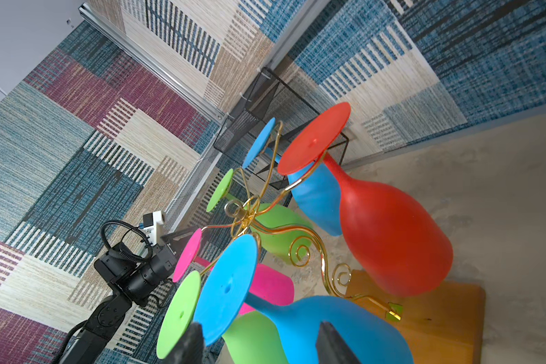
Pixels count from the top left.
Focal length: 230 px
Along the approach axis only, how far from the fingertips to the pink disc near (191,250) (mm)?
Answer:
203
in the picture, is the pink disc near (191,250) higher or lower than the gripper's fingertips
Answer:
higher
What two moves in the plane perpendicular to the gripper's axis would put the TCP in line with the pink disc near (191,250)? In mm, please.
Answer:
left 92; down 113
